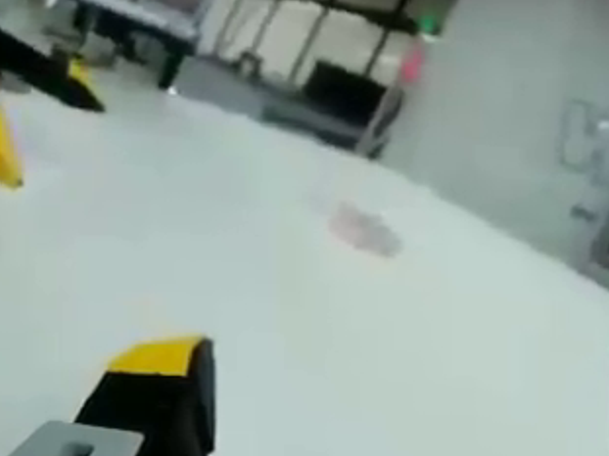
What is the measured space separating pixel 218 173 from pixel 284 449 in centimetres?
37.7

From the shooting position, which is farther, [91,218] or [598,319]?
[598,319]

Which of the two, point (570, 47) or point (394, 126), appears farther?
point (394, 126)

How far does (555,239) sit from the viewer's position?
2375mm

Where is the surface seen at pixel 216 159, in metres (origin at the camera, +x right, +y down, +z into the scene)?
(-0.119, -0.086, 0.539)

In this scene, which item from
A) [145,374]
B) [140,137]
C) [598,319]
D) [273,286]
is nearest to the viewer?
[145,374]

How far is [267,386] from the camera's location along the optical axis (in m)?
0.203

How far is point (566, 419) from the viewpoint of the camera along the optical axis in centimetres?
25.1

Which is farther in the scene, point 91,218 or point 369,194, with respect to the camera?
point 369,194

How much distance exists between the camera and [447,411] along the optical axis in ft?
0.762

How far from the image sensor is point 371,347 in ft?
0.911

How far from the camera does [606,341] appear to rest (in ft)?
1.552

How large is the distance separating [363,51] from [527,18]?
179.8 centimetres

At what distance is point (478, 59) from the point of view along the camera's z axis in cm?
262.1

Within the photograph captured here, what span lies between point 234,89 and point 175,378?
8.103ft

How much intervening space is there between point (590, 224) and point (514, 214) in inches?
21.11

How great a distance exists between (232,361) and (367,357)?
9.7cm

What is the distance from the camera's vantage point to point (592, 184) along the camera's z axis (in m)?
2.213

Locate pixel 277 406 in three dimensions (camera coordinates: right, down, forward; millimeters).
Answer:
(-17, 88, 192)

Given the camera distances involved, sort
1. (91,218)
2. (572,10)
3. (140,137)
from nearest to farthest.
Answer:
(91,218)
(140,137)
(572,10)

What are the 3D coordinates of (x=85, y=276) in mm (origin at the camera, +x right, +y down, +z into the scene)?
(-124, 32, 209)

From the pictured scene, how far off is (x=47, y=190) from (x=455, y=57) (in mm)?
3033

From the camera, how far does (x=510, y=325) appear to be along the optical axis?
0.413 meters
